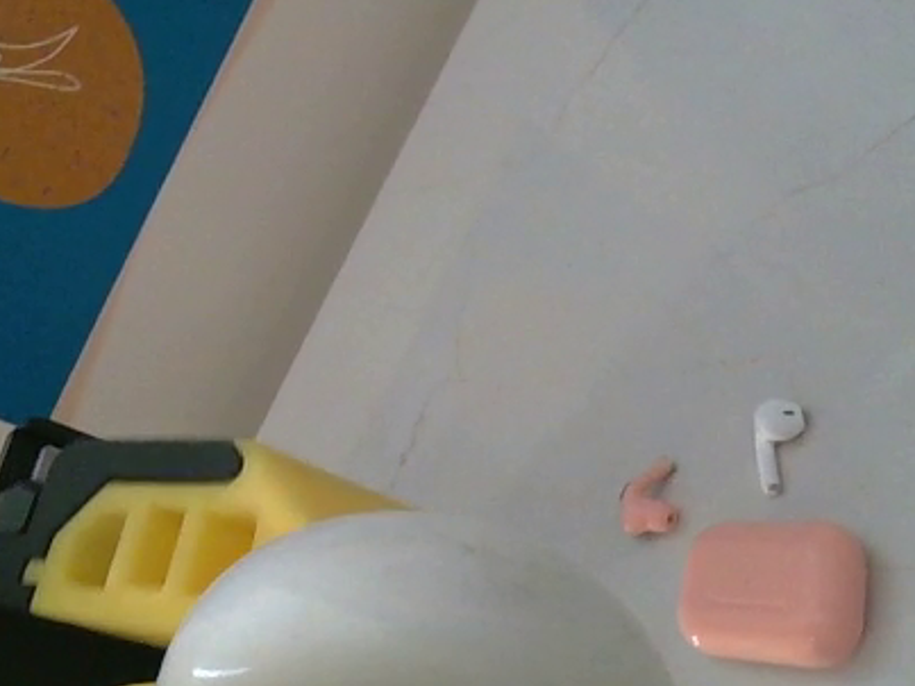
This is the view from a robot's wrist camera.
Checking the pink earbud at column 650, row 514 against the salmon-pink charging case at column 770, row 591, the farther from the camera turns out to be the pink earbud.
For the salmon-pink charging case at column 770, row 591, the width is 2.2 in.
